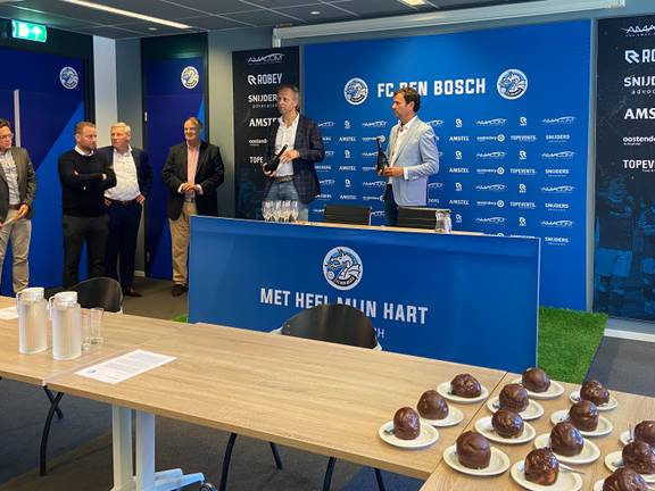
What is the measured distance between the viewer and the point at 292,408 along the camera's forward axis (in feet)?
6.12

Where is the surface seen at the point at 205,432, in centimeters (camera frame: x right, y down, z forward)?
(-64, 98, 369)

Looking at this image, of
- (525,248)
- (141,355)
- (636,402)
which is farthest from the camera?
(525,248)

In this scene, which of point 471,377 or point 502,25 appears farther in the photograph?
point 502,25

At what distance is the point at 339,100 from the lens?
267 inches

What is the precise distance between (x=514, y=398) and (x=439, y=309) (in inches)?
80.9

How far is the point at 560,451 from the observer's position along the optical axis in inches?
59.7

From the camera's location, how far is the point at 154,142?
7933 mm

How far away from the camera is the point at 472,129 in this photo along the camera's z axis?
20.1 feet

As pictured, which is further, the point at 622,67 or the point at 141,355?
the point at 622,67

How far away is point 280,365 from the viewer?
224 cm

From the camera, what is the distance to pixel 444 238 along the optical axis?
12.3ft

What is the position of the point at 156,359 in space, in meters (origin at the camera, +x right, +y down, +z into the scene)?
(-0.56, 0.37, 2.29)

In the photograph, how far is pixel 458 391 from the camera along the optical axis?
6.29ft

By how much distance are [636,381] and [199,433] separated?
9.25 ft

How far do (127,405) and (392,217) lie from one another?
3.88m

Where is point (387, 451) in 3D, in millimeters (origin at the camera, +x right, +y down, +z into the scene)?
(137, 473, 1601)

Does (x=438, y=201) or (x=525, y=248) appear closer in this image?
(x=525, y=248)

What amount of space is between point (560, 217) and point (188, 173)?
372 cm

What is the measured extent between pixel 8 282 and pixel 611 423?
21.4 feet

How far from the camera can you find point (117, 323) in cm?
279

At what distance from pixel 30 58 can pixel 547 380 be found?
6.77m

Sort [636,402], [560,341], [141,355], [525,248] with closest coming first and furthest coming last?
[636,402] < [141,355] < [525,248] < [560,341]
